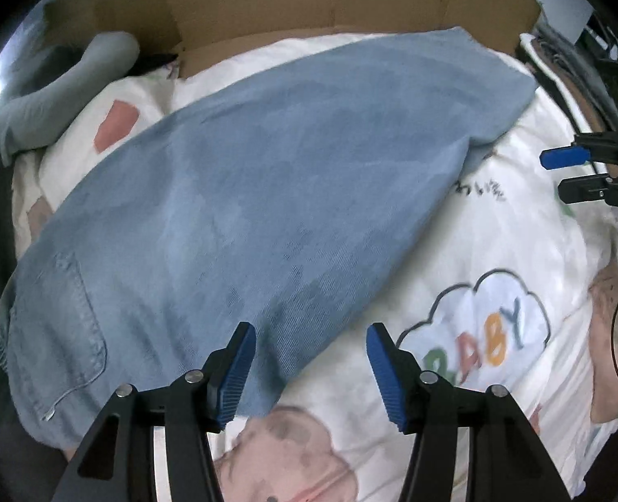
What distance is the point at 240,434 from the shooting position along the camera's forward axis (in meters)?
0.160

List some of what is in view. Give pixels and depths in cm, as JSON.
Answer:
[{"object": "blue jeans", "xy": [268, 203], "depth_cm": 19.9}]

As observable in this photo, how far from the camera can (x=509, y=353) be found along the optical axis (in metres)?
0.157

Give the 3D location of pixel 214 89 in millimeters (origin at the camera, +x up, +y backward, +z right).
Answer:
(234, -289, -135)

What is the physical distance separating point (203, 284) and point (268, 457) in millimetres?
155

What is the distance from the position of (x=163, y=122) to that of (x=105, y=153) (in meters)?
0.081

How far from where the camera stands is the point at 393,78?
0.798ft

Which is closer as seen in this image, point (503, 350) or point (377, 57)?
point (503, 350)

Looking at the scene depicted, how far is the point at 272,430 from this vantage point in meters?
0.161

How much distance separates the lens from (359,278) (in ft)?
0.544

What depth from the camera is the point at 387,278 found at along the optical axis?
17.0cm

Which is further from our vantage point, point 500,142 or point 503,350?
point 500,142

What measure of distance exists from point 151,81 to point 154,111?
0.083m

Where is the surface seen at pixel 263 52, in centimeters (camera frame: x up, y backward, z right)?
(31.4, -29.9, -7.1)

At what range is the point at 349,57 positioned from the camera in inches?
9.93

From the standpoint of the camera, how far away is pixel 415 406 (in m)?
0.064

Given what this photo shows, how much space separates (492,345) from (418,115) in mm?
239
